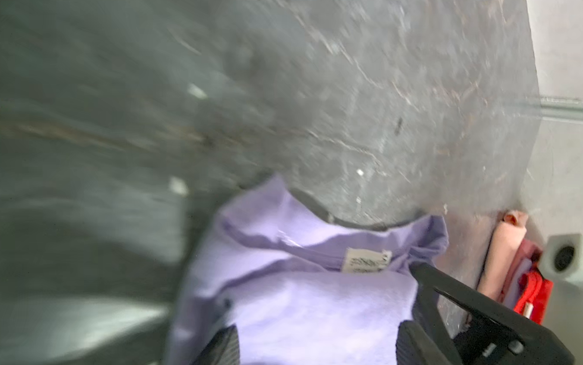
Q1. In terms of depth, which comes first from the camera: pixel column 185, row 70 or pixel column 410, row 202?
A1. Pixel column 185, row 70 is closer.

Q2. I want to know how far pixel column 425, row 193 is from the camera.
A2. About 0.205 m.

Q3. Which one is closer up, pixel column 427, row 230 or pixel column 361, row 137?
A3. Pixel column 361, row 137 is nearer.

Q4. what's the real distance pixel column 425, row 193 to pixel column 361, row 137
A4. approx 0.101 m

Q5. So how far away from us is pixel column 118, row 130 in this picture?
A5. Its depth is about 0.069 m.

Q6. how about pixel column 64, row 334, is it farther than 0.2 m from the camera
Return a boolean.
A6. False

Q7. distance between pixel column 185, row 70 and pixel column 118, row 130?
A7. Just about 0.021 m.

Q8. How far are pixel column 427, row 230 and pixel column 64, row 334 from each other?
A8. My estimate is 0.211 m.

